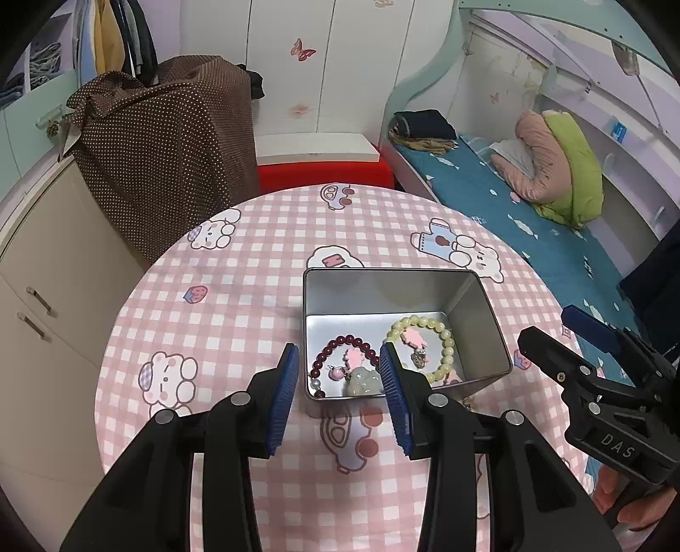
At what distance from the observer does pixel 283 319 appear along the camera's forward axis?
0.779 ft

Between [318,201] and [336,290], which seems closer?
[336,290]

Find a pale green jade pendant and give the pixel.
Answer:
(364,379)

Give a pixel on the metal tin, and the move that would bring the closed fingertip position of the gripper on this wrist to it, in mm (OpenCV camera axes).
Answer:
(483, 316), offset (116, -9, 62)

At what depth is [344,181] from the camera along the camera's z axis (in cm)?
122.8

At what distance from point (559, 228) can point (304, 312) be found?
1480mm

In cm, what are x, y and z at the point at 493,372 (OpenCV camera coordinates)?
(11.9, 6.8, 17.3)

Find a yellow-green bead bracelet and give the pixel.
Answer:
(446, 339)

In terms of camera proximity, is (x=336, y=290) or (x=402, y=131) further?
(x=402, y=131)

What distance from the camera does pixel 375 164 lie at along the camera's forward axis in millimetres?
1191

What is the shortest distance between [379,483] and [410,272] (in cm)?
16.8

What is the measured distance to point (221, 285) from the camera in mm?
252

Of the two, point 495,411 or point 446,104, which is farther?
point 446,104

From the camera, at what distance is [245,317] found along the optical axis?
9.20 inches

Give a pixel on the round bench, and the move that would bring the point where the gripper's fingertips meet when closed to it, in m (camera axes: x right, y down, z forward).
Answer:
[238,305], offset (-0.099, -0.014, 0.110)

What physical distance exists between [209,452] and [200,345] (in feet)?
0.600

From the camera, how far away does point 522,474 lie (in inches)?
1.65

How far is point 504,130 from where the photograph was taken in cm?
139.3

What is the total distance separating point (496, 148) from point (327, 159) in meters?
0.973

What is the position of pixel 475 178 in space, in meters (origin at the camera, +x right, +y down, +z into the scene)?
(0.673, -0.538, 1.124)

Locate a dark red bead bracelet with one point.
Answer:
(340,341)

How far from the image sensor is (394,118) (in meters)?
1.205
